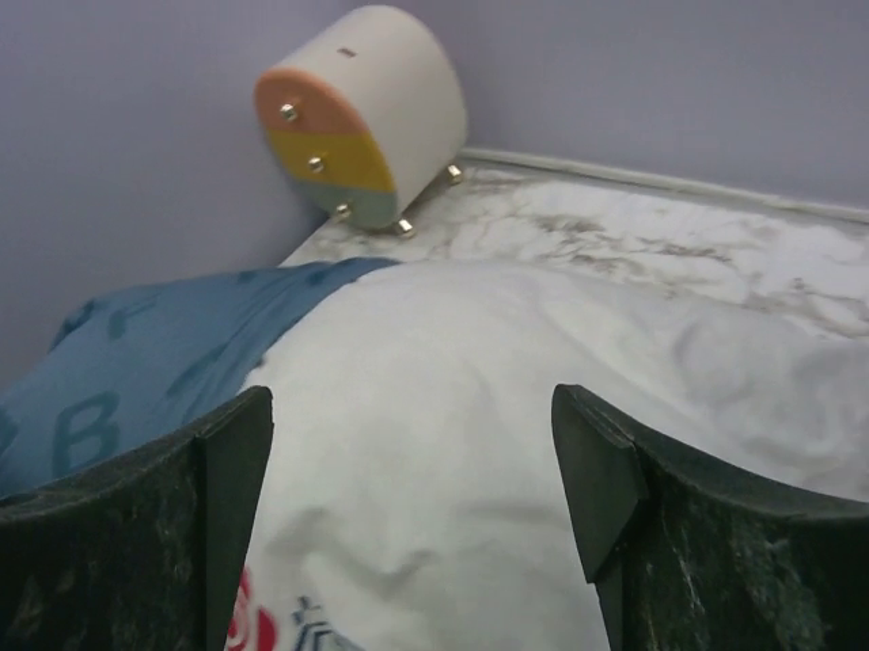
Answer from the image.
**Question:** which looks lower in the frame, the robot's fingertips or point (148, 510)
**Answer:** point (148, 510)

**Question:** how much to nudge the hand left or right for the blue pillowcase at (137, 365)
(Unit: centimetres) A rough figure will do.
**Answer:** left by 18 cm

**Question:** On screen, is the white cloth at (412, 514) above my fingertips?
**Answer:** no

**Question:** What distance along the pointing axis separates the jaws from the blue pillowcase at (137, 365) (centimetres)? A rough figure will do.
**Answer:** about 12 cm

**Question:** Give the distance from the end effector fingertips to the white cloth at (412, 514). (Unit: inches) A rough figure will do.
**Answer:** about 3 in

